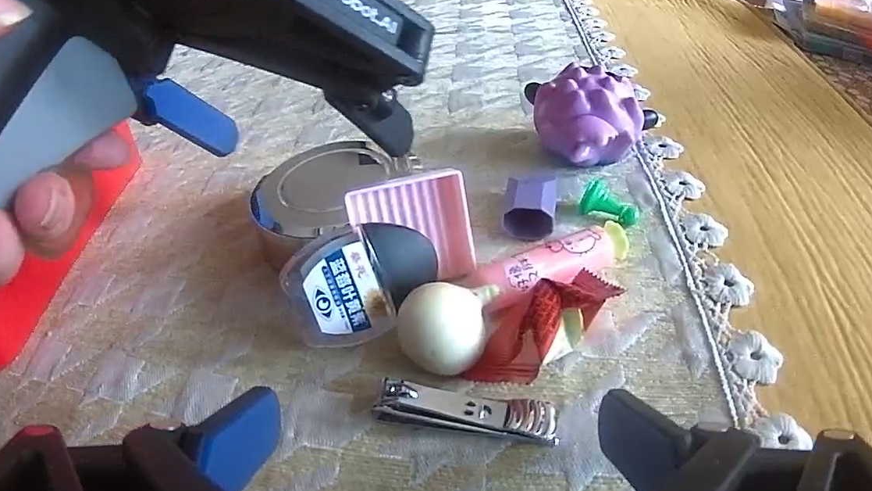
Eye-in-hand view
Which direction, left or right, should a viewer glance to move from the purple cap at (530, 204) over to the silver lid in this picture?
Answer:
Left.
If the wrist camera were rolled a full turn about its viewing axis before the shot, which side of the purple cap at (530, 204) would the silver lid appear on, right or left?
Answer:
Left.
